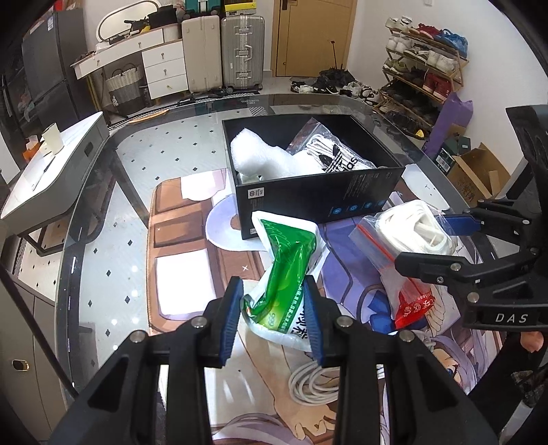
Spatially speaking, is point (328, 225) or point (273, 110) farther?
point (273, 110)

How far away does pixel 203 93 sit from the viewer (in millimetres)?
1461

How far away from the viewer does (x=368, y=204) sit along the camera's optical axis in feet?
0.724

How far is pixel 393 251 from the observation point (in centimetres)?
13.3

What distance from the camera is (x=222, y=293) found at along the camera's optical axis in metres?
0.178

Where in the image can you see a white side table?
[51, 171]

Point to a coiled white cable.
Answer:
[312, 380]

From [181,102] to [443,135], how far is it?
1.930m

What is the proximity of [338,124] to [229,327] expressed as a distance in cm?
27.4

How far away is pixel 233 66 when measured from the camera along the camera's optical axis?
132.1cm

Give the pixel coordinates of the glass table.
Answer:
[103, 212]

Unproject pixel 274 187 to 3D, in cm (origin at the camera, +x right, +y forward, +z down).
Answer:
(0.1, 16.1, -3.1)

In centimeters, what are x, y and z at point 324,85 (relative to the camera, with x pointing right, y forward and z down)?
(47.2, 155.9, -129.1)

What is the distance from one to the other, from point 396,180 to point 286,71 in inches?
92.32

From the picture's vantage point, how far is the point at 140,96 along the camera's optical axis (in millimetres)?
1303

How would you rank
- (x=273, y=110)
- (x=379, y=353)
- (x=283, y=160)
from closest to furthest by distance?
(x=379, y=353) → (x=283, y=160) → (x=273, y=110)

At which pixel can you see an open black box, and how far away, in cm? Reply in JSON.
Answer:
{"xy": [315, 195], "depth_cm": 18.3}

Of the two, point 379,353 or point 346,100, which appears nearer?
point 379,353

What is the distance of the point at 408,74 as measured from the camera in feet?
3.371

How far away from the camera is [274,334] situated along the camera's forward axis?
11.0cm

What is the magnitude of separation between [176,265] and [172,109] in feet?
1.369

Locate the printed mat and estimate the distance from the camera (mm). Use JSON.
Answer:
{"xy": [192, 219], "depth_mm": 222}
